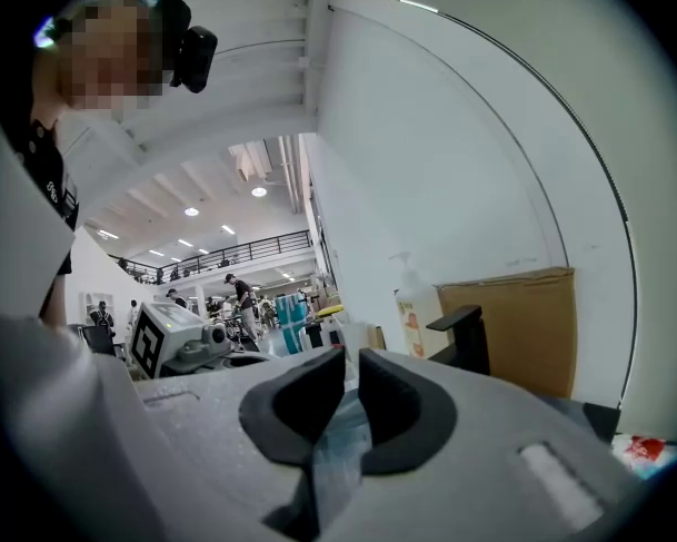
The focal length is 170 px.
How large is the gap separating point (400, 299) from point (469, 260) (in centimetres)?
19.5

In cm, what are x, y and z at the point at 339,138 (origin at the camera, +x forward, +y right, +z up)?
(99.7, -0.2, 94.0)

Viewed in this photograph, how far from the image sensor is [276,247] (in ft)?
21.266

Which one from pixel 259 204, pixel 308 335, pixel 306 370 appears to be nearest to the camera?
pixel 306 370

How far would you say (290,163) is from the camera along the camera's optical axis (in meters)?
4.610

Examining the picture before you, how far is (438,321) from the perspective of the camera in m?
0.252

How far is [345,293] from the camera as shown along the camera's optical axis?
7.385 ft

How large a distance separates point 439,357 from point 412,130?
0.587 meters

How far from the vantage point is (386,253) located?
0.793 metres

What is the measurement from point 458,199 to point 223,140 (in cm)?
208.4

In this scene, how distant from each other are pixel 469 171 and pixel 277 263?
6.587 meters

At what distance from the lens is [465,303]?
0.328 m

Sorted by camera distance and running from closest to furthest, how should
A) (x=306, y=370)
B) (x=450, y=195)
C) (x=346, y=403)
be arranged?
(x=306, y=370)
(x=450, y=195)
(x=346, y=403)

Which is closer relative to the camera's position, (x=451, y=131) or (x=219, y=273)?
(x=451, y=131)

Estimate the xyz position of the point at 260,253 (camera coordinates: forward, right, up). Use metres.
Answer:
(6.385, -3.127, 0.697)

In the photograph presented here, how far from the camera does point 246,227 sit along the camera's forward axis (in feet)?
20.378

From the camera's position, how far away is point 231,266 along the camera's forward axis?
621.1cm

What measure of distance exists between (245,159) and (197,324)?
5.900 metres

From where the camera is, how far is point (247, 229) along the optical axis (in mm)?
6255

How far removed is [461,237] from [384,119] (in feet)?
1.748

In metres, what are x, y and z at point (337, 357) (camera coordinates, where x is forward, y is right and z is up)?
(0.093, -0.001, -0.051)

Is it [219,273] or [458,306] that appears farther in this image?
[219,273]
